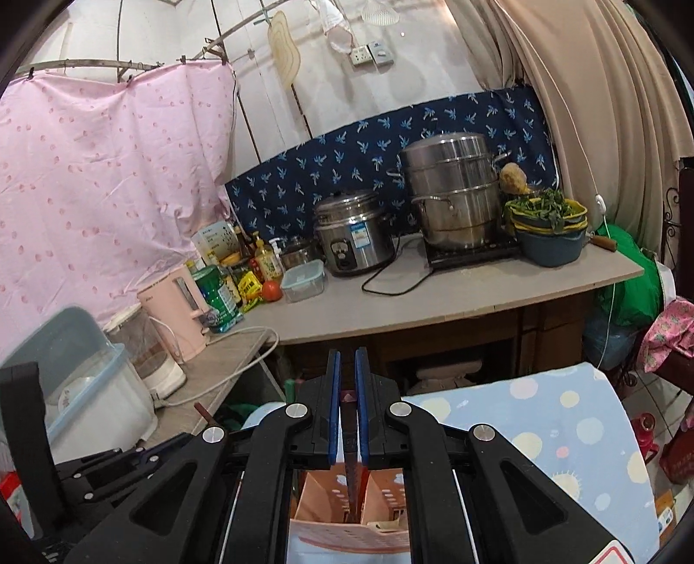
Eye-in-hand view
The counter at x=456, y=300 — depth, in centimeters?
58.8
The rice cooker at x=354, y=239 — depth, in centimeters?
82.7
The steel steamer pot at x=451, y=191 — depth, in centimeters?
62.7
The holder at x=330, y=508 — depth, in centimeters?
22.9
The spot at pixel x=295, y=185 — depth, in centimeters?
107.6
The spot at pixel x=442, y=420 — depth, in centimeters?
35.3
